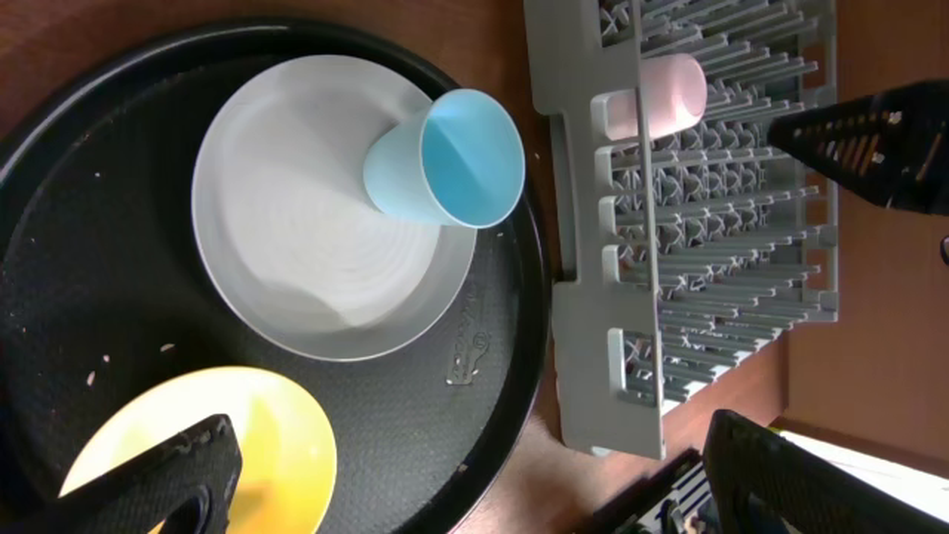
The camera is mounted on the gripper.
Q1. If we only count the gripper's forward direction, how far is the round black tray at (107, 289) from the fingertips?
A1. About 5.5 in

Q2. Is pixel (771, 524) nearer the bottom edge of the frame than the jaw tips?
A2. Yes

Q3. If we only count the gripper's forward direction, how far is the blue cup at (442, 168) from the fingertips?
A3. About 10.3 in

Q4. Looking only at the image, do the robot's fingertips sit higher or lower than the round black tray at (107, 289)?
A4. Lower

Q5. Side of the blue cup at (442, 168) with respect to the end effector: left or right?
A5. Left

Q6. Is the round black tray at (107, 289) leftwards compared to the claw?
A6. Yes

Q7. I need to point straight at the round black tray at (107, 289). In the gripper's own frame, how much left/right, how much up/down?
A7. 7.2 in to the left and 1.7 in down

